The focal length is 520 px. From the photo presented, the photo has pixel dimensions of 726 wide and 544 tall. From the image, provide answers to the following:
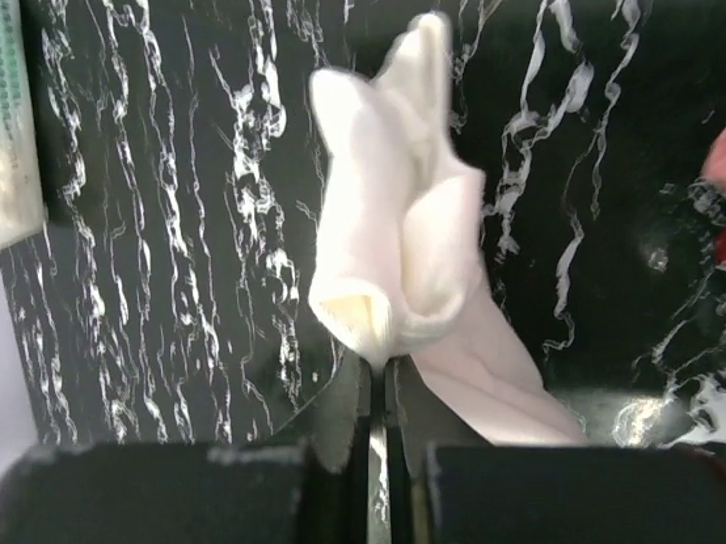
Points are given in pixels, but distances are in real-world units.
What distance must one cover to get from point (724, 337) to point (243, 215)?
0.350 meters

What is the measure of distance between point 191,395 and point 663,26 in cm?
51.0

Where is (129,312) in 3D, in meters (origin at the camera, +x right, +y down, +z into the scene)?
(-0.258, 0.045, 0.574)

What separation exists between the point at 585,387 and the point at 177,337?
1.302ft

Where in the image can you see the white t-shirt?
(400, 258)

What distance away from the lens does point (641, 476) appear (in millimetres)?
32

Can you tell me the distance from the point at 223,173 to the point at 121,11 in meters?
0.176

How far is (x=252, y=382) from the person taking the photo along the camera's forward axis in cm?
48.3

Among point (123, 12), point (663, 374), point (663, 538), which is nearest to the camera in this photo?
point (663, 538)

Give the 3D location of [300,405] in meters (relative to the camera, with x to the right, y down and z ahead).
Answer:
(-0.055, 0.118, 0.455)

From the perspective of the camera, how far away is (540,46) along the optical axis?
277 mm

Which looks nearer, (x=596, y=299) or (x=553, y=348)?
(x=596, y=299)

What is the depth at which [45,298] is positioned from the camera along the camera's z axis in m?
0.678

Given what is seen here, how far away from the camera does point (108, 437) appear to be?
0.679 meters

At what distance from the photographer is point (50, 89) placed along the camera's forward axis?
55.3 centimetres

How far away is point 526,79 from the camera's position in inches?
11.23

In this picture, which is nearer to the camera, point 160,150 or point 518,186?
point 518,186

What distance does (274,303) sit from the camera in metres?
0.441
